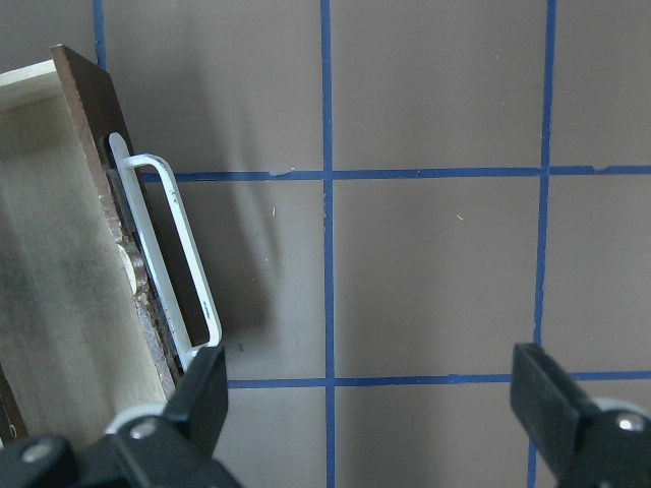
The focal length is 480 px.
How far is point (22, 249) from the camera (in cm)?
39.1
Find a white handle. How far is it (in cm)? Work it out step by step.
Pixel: (127, 163)
Opposite edges: (144, 253), (192, 238)
Size in the image = sqrt((192 - 144)**2 + (253 - 238)**2) = 50 px
True size ~ 3.6 cm
Distance = focal length * true size / size in the image = 480 * 3.6 / 50 = 34.6 cm
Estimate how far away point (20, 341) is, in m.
0.399
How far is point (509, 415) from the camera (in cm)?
55.0
